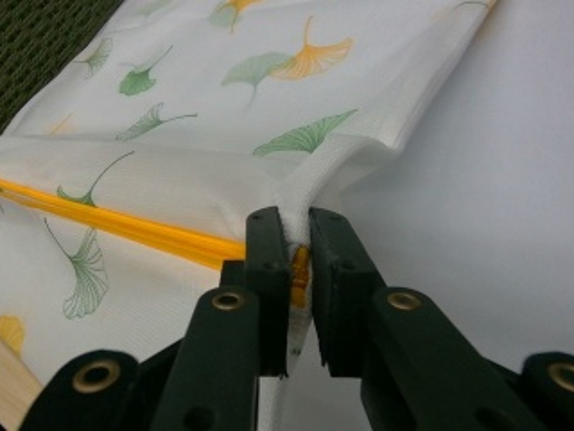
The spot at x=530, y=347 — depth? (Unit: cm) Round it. 13 cm
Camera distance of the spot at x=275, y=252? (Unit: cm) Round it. 8 cm
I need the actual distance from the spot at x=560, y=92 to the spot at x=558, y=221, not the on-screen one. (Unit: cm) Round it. 6 cm
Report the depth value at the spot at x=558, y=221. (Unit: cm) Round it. 15 cm
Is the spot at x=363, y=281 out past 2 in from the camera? Yep
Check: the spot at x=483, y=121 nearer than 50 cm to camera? Yep
